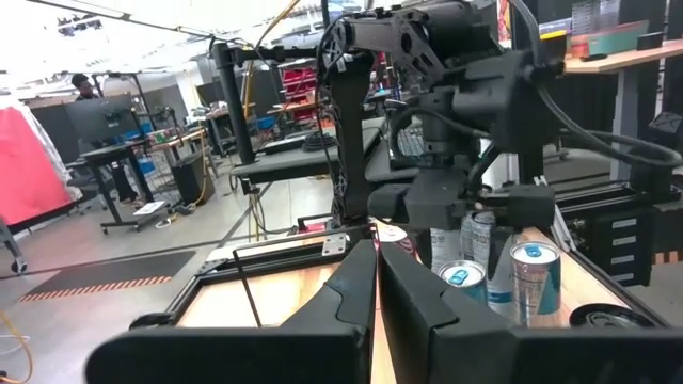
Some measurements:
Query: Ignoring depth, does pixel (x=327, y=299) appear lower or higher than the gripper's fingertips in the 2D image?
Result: lower
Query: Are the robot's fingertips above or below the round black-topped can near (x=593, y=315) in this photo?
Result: above
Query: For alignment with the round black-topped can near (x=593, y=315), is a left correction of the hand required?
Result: nope
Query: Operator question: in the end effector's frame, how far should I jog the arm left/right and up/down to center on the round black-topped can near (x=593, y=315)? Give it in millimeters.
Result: right by 187, down by 127
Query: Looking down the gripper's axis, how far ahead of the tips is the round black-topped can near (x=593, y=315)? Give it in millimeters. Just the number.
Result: 127
